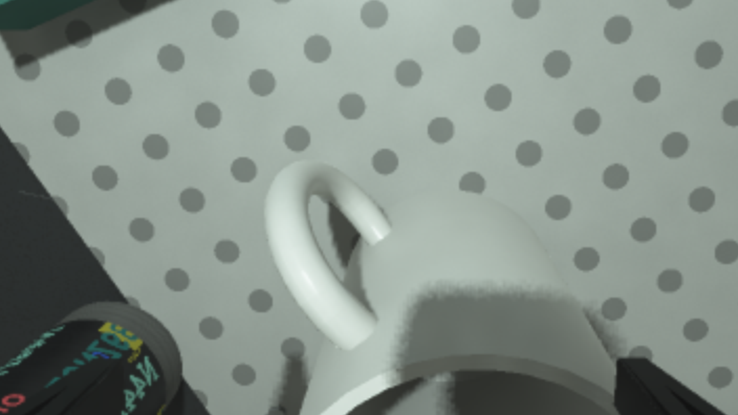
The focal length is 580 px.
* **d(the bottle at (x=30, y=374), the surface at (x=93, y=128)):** 84 millimeters
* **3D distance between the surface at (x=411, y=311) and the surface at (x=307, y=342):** 118 millimeters
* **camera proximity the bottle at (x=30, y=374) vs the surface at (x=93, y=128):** the bottle at (x=30, y=374)
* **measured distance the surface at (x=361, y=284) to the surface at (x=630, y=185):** 110 millimeters
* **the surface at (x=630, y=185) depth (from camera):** 204 millimeters
